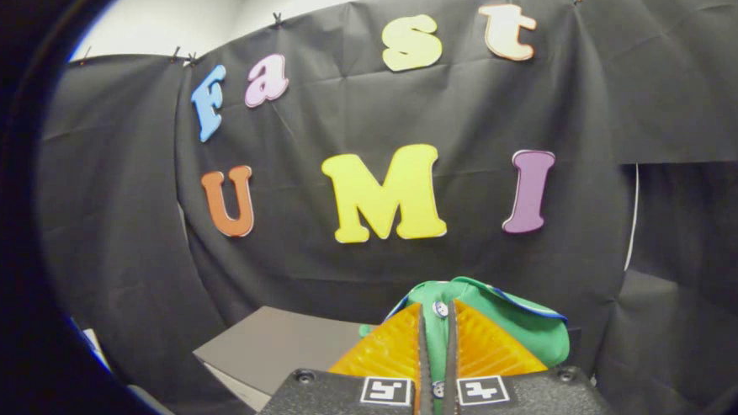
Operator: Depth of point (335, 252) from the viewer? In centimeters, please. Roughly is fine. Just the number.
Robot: 91
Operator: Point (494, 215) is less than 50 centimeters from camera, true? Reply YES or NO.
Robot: NO
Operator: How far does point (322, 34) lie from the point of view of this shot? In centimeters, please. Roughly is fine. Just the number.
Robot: 76
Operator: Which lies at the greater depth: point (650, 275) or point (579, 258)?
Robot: point (579, 258)
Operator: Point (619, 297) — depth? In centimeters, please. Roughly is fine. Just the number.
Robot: 54
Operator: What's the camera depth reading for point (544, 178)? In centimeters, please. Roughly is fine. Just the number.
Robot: 67
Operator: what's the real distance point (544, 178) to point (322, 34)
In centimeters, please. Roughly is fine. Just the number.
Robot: 94
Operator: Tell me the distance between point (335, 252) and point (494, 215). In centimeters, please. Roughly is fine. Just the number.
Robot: 53
